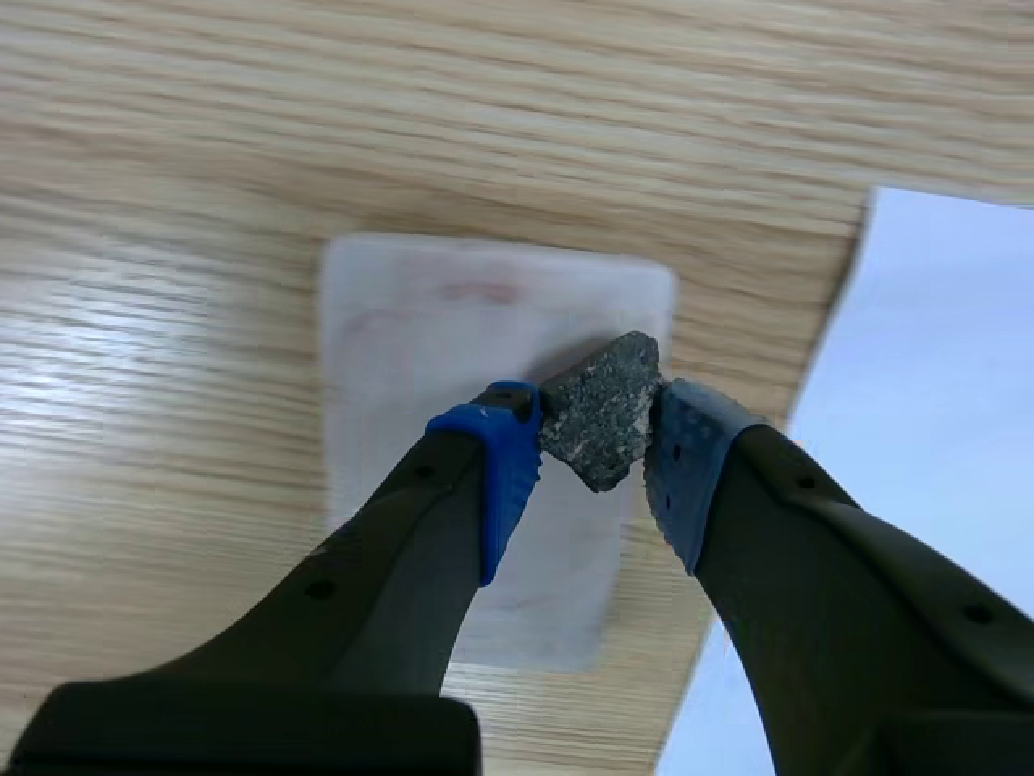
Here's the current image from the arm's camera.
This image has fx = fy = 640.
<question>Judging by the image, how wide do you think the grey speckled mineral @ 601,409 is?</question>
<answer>Approx. 2.2cm</answer>
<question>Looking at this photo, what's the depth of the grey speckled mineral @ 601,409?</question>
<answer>Approx. 12.9cm</answer>
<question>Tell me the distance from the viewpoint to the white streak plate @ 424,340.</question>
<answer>Approx. 12.0cm</answer>
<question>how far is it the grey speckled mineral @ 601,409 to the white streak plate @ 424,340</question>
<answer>Approx. 3.8cm</answer>
